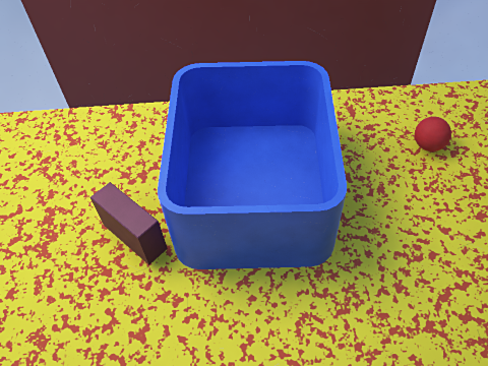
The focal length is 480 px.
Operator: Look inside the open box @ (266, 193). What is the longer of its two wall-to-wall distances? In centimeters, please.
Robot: 18 cm
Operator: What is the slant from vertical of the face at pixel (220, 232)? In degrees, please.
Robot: 0 degrees
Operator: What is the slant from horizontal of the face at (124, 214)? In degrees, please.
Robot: 0 degrees
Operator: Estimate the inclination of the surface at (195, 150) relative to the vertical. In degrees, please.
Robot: 89 degrees
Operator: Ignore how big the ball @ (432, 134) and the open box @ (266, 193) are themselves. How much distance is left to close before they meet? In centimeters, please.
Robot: 11 cm
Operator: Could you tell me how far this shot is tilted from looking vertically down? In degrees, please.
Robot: 38 degrees
